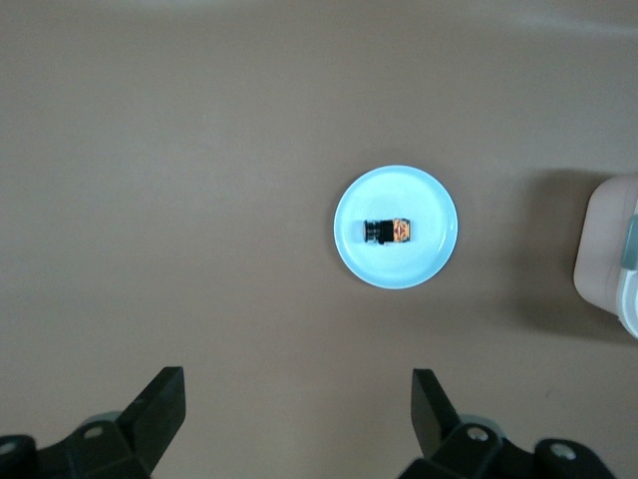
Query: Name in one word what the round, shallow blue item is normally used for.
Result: Serving
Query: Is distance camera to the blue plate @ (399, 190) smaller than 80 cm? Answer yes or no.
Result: Yes.
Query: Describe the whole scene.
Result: A light blue plate sits on a plain grayish-brown surface with a small black and orange object on it. A pale, translucent container is partly visible at the right edge. Two black gripper fingers reach in from the bottom of the view.
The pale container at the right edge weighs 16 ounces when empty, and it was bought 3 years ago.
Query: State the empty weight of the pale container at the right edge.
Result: The pale container weighs 16 ounces when empty.
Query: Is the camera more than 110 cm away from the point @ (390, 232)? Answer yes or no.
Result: No.
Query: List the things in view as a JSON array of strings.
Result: ["light blue plate", "small black and orange object", "pale translucent container", "black gripper fingers"]
